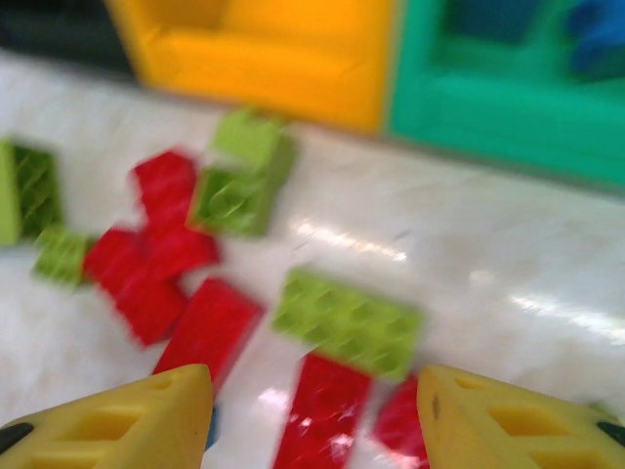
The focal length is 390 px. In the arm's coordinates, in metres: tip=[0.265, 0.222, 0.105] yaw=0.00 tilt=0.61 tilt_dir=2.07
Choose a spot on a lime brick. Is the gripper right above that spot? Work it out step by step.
Lime brick: at (365, 331)
Where the gripper would land: (369, 334)
Offset right in the image ≈ -0.001 m
Offset up in the image ≈ 0.002 m
Image right, in the arm's axes = (cos(yaw), sin(yaw)) = (cos(0.00), sin(0.00)) = (1.000, 0.000)
Image up, in the arm's axes = (-sin(yaw), cos(yaw)) = (0.000, 1.000)
Move = offset right × image right + offset up × image up = -0.001 × (1.000, 0.000) + 0.002 × (0.000, 1.000) = (-0.001, 0.002) m
Goal = tip + move = (0.265, 0.222) + (-0.001, 0.002) = (0.264, 0.224) m
Distance to move = √((-0.001)² + 0.002²) = 0.002 m
Lined up (within 0.02 m)? 0.002 < 0.02, so yes
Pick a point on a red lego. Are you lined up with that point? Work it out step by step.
Red lego: at (330, 395)
Where the gripper would land: (369, 334)
Offset right in the image ≈ -0.017 m
Offset up in the image ≈ -0.026 m
Image right, in the arm's axes = (cos(yaw), sin(yaw)) = (cos(0.00), sin(0.00)) = (1.000, 0.000)
Image up, in the arm's axes = (-sin(yaw), cos(yaw)) = (0.000, 1.000)
Move = offset right × image right + offset up × image up = -0.017 × (1.000, 0.000) + (-0.026) × (0.000, 1.000) = (-0.017, -0.026) m
Goal = tip + move = (0.265, 0.222) + (-0.017, -0.026) = (0.248, 0.196) m
Distance to move = √((-0.017)² + (-0.026)²) = 0.031 m
Lined up (within 0.02 m)? 0.031 ≥ 0.02, so no
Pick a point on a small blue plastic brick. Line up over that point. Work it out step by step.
Small blue plastic brick: at (493, 20)
Where the gripper would land: (369, 334)
Offset right in the image ≈ 0.054 m
Offset up in the image ≈ 0.129 m
Image right, in the arm's axes = (cos(yaw), sin(yaw)) = (cos(0.00), sin(0.00)) = (1.000, 0.000)
Image up, in the arm's axes = (-sin(yaw), cos(yaw)) = (0.000, 1.000)
Move = offset right × image right + offset up × image up = 0.054 × (1.000, 0.000) + 0.129 × (0.000, 1.000) = (0.054, 0.129) m
Goal = tip + move = (0.265, 0.222) + (0.054, 0.129) = (0.319, 0.351) m
Distance to move = √(0.054² + 0.129²) = 0.140 m
Lined up before moving (within 0.02 m)? 0.140 ≥ 0.02, so no
